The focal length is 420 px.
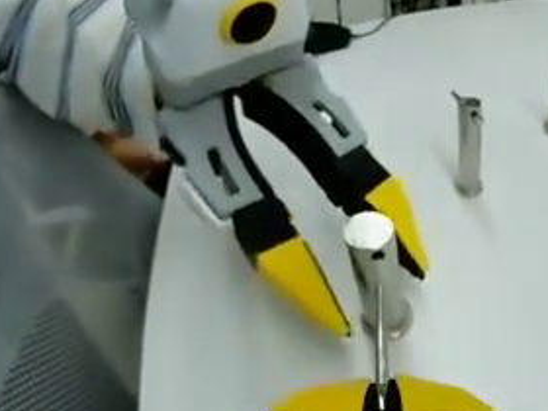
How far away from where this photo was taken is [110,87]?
23.7 cm

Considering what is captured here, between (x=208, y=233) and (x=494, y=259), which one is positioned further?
(x=208, y=233)

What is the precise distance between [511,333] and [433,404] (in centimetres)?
10.2

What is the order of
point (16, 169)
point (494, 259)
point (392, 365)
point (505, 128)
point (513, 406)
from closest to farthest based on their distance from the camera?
point (513, 406), point (392, 365), point (494, 259), point (16, 169), point (505, 128)

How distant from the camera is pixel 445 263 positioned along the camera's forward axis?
0.669 ft

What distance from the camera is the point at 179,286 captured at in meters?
0.25

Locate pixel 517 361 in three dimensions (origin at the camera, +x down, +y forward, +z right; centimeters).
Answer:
(7.1, 15.1, 10.4)

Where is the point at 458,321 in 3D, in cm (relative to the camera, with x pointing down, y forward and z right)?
(5.6, 17.6, 8.5)

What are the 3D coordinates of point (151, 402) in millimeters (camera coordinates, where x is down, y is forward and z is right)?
(102, 196, -69)

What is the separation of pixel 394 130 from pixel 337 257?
0.13 metres

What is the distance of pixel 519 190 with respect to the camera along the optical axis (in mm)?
223

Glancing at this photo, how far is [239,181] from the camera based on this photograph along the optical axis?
0.18 meters

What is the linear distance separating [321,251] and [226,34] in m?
0.13

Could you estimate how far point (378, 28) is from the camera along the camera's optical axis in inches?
19.43

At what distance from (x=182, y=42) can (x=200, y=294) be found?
14.4 centimetres

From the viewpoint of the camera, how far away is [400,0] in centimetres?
190.2

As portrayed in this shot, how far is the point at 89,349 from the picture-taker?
0.23m

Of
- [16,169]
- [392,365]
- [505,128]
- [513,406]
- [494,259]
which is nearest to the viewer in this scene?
[513,406]

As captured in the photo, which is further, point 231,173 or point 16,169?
point 16,169

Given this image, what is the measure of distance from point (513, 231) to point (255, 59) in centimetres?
16.6

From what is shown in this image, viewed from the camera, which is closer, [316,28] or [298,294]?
[298,294]

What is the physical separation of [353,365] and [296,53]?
15.4 cm

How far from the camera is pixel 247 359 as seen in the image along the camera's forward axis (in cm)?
20.0
